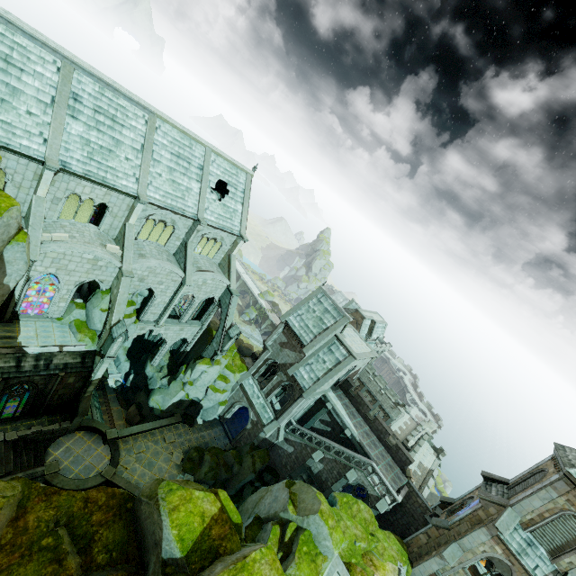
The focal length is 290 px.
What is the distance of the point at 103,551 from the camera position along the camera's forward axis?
10.6m

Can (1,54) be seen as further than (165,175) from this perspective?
No

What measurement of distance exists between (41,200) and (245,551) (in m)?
23.6

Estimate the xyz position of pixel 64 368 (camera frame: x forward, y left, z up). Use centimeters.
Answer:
(2270, 1763, -635)

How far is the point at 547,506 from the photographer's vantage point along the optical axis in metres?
20.1

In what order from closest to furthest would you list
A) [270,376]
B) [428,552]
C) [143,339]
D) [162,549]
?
[162,549], [428,552], [270,376], [143,339]

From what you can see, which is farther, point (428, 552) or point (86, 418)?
point (86, 418)

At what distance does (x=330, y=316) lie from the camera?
106 feet

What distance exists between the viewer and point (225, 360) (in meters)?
33.7

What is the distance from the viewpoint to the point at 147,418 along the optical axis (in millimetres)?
36625

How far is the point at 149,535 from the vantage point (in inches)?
429

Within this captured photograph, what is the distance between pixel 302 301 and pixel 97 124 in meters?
24.4

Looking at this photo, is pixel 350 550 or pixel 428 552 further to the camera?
pixel 428 552

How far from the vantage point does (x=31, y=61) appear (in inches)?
721

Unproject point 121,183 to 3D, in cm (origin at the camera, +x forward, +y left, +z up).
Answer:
(2275, 1319, 828)

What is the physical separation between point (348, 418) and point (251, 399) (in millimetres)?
11504

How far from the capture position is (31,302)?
1256 inches

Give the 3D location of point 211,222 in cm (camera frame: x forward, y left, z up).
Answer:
(2975, 786, 674)

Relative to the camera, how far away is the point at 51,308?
899 inches

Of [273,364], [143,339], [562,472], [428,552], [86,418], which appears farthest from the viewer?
[143,339]

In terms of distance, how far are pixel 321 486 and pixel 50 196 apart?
3497 cm

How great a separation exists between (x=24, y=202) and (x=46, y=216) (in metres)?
1.49

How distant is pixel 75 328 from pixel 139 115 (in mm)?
18356
